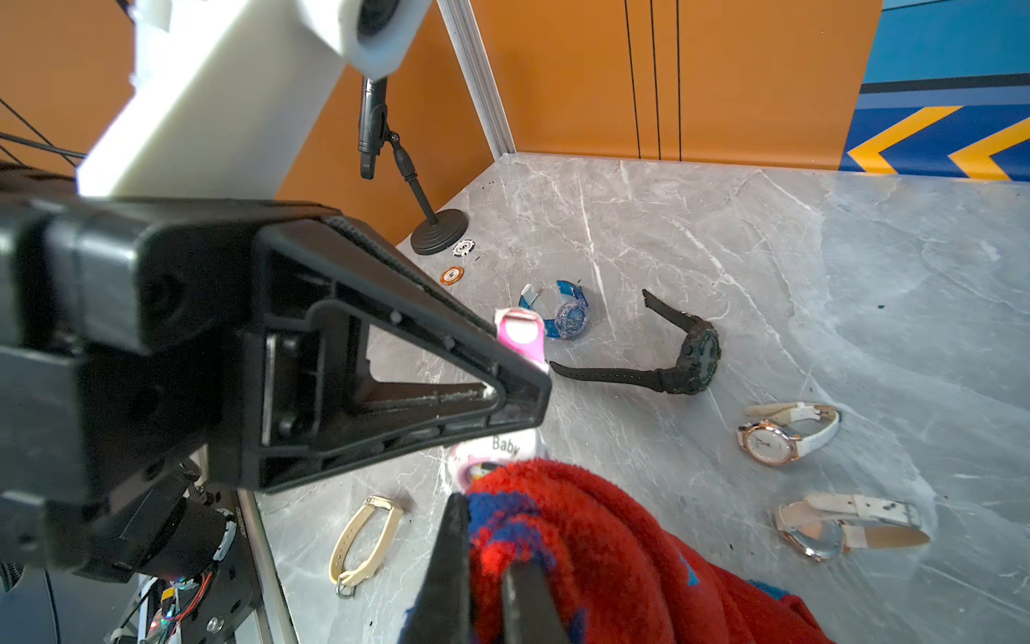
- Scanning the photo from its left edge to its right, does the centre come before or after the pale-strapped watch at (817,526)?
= before
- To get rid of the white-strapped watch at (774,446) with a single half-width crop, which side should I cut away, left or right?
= right
